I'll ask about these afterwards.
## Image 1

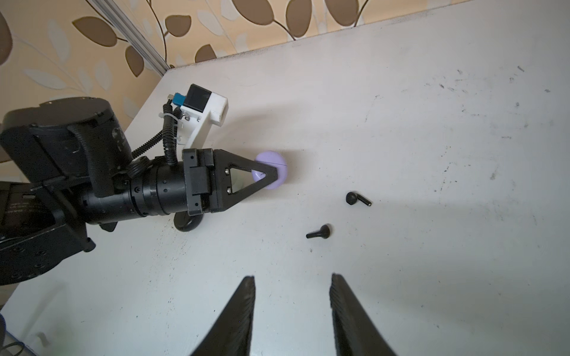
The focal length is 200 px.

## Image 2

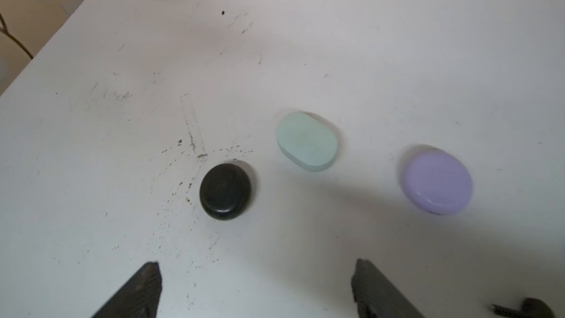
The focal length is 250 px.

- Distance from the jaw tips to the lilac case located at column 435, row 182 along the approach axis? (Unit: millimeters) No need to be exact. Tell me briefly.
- The lilac case located at column 435, row 182: 100 millimetres.
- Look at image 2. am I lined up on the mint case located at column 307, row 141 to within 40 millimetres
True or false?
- false
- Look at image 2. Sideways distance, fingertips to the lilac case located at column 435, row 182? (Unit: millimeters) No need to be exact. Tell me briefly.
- I'd say 144 millimetres right.
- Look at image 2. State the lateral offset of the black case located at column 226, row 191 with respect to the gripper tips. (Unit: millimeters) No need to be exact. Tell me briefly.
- That's 26 millimetres left.
